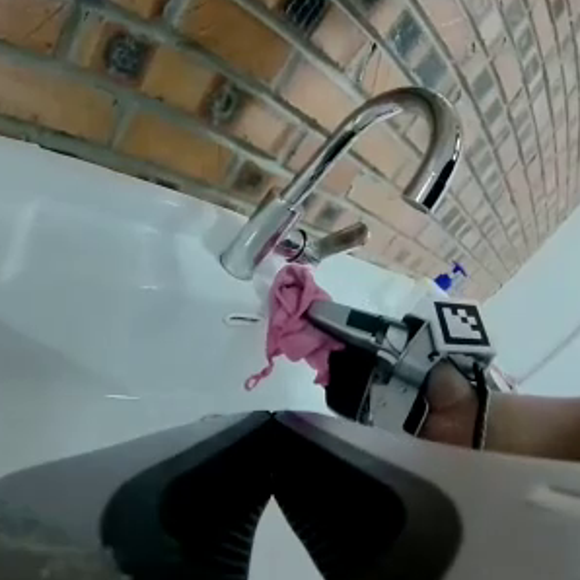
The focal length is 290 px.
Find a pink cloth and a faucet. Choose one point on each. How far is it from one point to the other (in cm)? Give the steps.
Pink cloth: at (294, 339), depth ~ 29.8 cm
Faucet: at (277, 215), depth ~ 30.5 cm
Gap across the image ~ 13.2 cm
Depth gap = 30.5 - 29.8 = 0.7 cm
Distance = sqrt(gap across the image**2 + depth gap**2) = sqrt(13.2**2 + 0.7**2) = 13.2 cm
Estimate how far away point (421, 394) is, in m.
0.223
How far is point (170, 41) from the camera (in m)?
0.216
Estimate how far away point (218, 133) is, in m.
0.294
